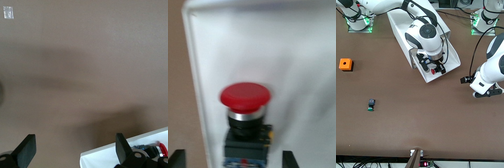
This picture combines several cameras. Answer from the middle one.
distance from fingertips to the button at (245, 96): 52 millimetres.
